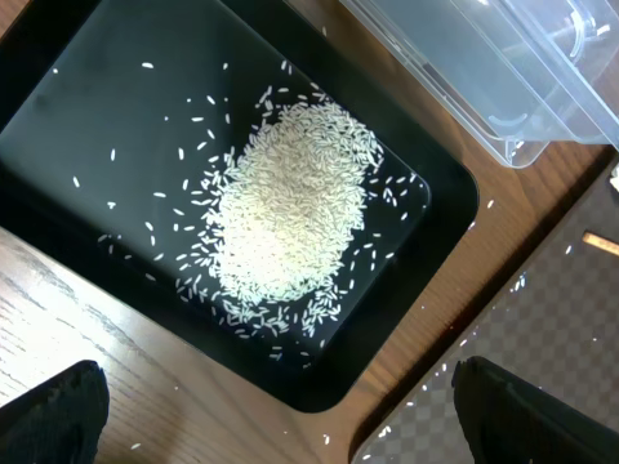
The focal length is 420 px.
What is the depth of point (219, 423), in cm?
29.9
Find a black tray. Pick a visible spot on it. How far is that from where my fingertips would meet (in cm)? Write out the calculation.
Where the fingertips would meet: pixel (273, 381), depth ≈ 9.5 cm
Black tray: pixel (61, 101), depth ≈ 24.6 cm
Forward = object depth - fingertip depth = 24.6 - 9.5 = 15.1 cm
Right of the fingertips ≈ -12.7 cm
Down from the fingertips ≈ -11.2 cm
Straight-line distance = √(forward² + right² + down²) = √(15.1² + (-12.7)² + (-11.2)²) = 22.7 cm
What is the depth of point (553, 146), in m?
0.324
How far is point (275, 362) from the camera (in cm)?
29.7
